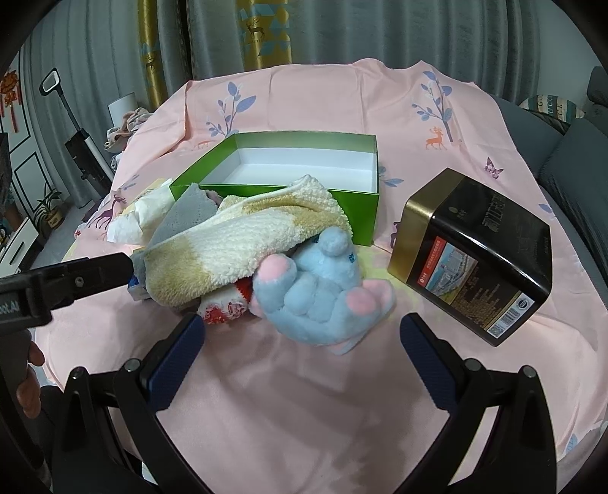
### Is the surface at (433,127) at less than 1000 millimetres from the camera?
yep

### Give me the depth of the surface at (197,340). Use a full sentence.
The depth of the surface at (197,340) is 94 millimetres.

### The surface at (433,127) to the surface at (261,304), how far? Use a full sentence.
distance from the surface at (433,127) to the surface at (261,304) is roughly 577 millimetres

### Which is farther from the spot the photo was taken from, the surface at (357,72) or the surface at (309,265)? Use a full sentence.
Between the surface at (357,72) and the surface at (309,265), the one lying at greater depth is the surface at (357,72).

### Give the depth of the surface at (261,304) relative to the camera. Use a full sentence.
The surface at (261,304) sits 166 millimetres from the camera.

